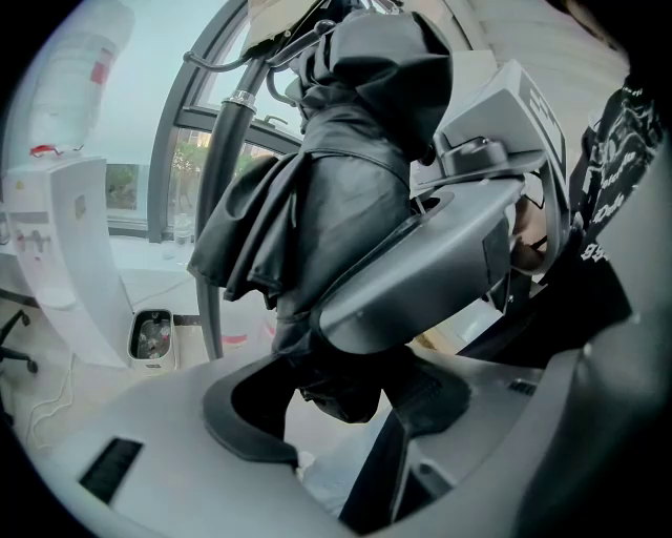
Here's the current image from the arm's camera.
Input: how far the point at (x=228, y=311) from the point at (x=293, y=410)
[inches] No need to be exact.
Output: 21 inches
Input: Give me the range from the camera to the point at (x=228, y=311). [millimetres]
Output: 526 millimetres
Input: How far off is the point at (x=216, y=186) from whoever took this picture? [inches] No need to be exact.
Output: 7 inches
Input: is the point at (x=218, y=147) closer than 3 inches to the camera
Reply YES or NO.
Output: NO
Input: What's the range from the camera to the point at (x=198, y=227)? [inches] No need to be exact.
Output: 8 inches
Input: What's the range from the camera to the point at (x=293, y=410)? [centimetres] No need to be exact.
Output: 56 centimetres
